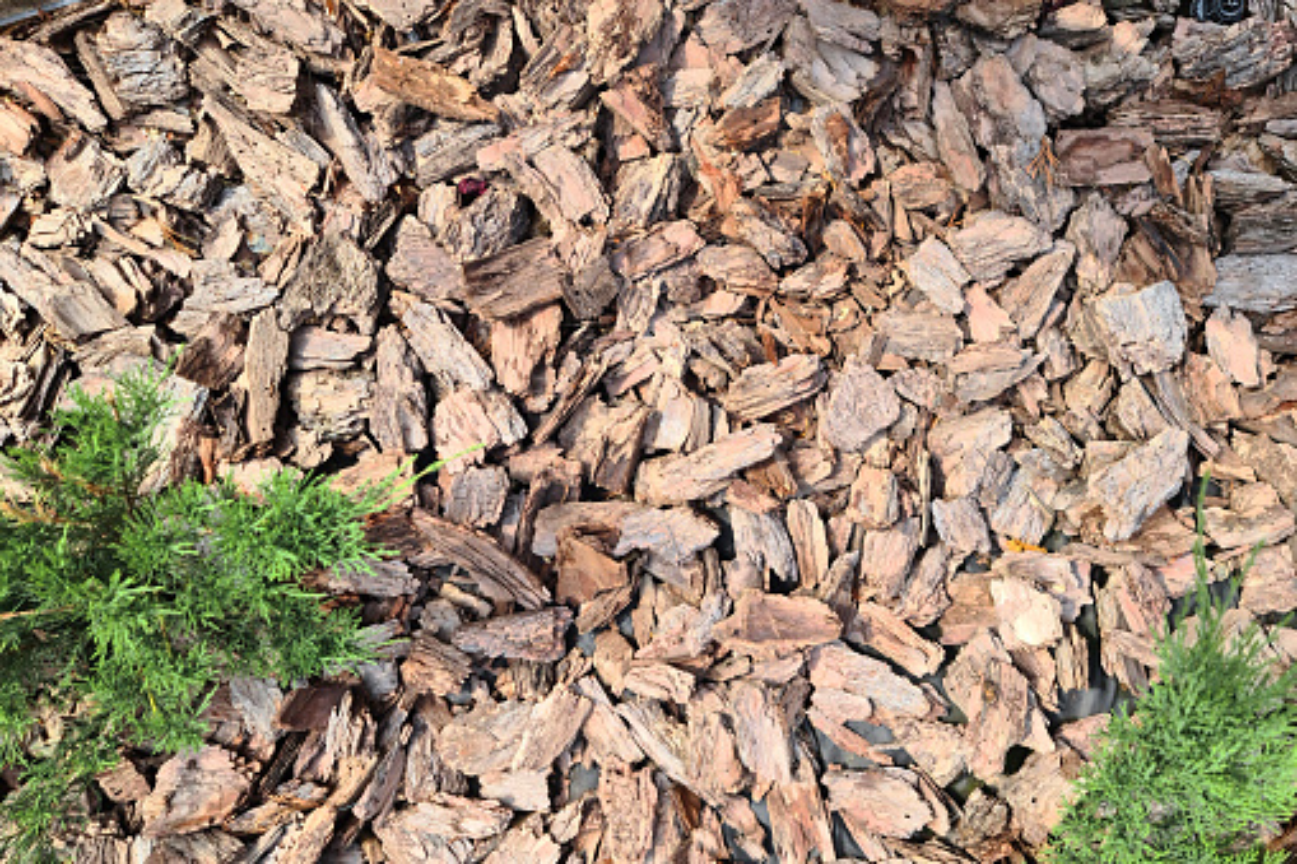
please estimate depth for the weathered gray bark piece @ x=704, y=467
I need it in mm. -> 508 mm
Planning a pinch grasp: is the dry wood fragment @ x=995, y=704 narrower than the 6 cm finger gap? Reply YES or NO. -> YES
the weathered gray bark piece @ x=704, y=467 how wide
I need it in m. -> 0.020 m
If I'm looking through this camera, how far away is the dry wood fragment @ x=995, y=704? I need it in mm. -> 509 mm
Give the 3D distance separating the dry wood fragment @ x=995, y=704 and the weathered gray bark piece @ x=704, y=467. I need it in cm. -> 16.5 cm
